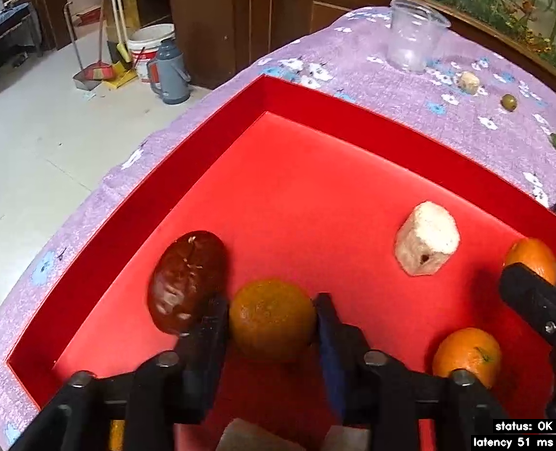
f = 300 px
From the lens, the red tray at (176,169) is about 6.1 inches away.
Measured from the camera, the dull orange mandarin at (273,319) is 3.9 inches away.
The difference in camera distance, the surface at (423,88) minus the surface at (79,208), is 5.0 inches.
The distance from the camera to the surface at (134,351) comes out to 4.8 inches.
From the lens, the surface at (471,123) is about 10.4 inches away.
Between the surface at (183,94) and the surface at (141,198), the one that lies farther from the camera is the surface at (183,94).
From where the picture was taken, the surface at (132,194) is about 5.2 inches away.
